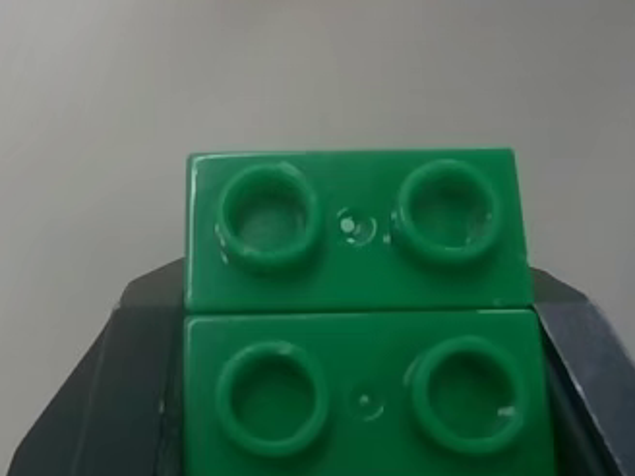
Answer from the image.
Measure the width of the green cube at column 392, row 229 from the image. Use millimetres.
16

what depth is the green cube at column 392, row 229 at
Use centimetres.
7.5

